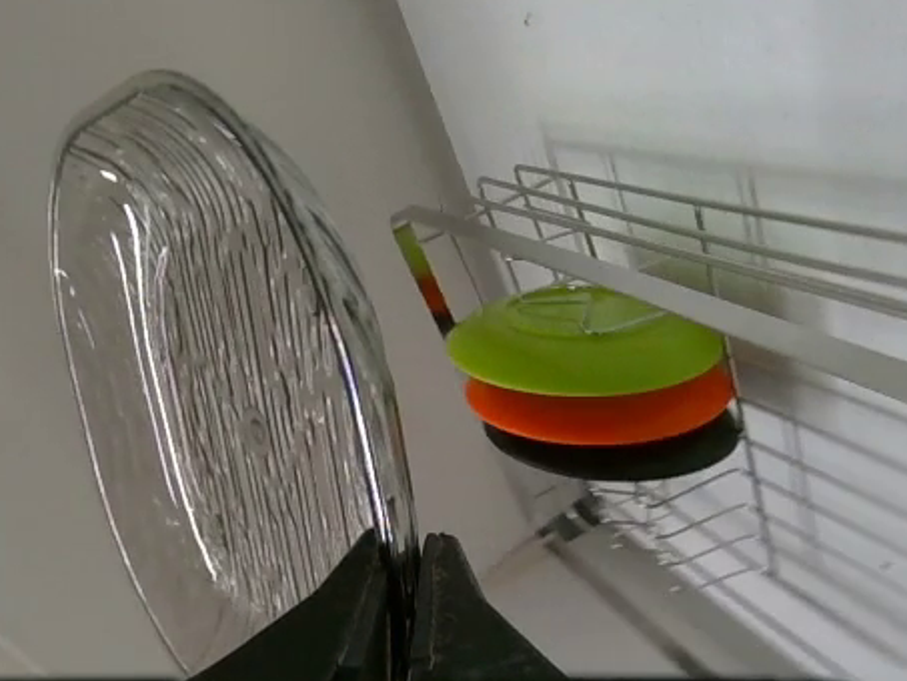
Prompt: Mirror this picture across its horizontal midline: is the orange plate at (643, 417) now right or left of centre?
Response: right

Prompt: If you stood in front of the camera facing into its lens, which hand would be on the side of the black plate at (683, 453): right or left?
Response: left

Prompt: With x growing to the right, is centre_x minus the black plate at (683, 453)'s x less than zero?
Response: yes

